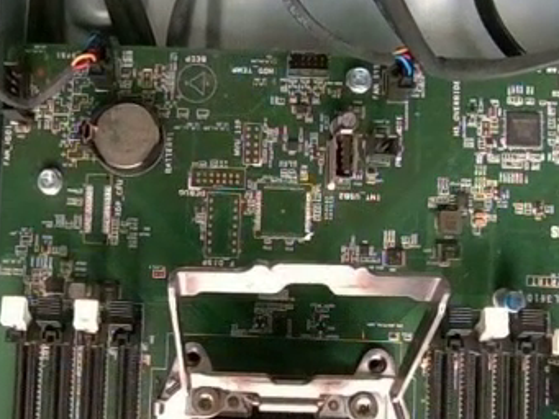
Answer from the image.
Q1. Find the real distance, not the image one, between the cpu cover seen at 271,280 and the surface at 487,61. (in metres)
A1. about 0.093 m

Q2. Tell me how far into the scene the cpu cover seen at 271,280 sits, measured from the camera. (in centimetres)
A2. about 19.4 cm

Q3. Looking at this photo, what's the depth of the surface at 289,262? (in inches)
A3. about 7.9 in

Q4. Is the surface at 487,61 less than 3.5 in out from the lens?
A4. no

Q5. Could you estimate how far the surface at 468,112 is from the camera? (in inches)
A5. about 8.2 in

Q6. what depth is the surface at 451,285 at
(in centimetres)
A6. about 19.8 cm

